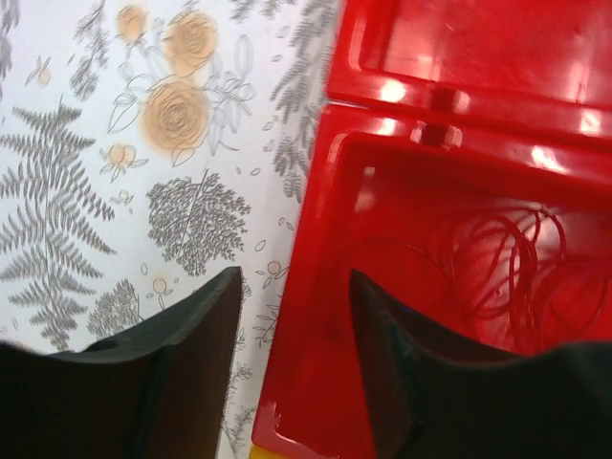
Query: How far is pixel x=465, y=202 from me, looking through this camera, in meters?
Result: ~0.179 m
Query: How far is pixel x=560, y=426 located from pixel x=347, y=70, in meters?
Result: ~0.101 m
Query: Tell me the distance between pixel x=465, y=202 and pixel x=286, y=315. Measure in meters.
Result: ~0.108 m
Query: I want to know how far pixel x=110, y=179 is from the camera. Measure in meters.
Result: ~0.221 m
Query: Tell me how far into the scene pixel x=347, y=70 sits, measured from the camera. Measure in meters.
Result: ~0.111 m
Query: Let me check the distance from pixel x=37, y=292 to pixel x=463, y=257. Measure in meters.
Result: ~0.259 m
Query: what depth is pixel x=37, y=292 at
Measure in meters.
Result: ~0.242 m
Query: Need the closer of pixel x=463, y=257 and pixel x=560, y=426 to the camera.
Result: pixel x=560, y=426
